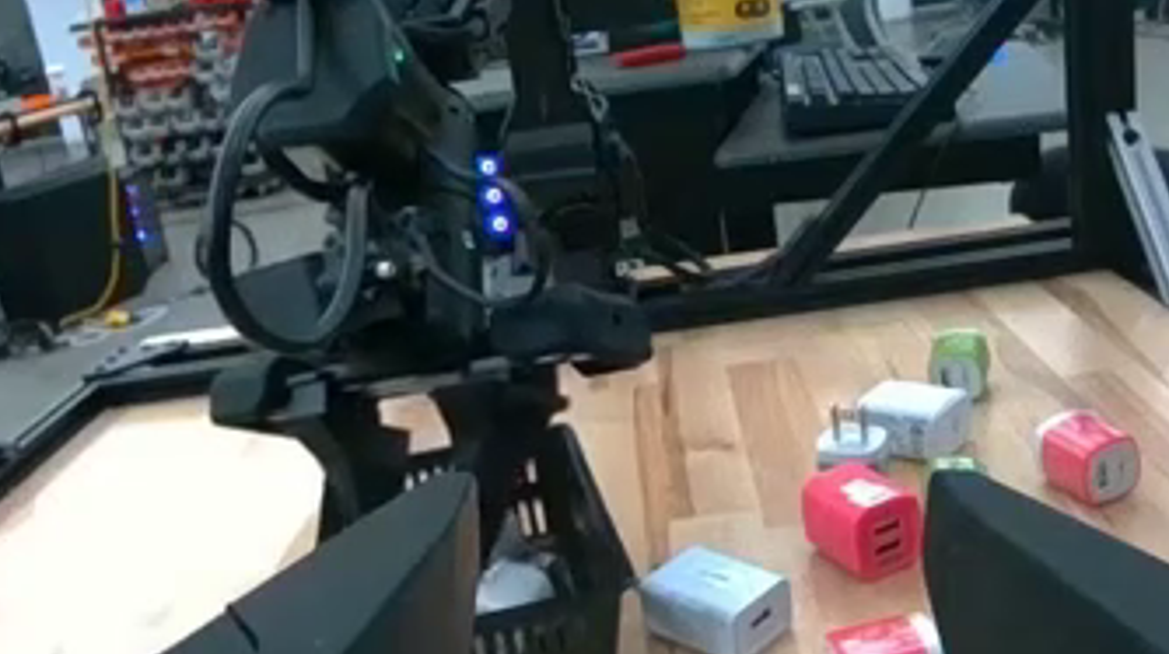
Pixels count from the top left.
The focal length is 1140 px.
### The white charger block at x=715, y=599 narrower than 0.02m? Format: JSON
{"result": false}

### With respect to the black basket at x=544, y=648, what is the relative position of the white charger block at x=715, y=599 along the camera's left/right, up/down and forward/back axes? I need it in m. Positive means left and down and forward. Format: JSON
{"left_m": -0.062, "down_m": -0.010, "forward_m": 0.028}

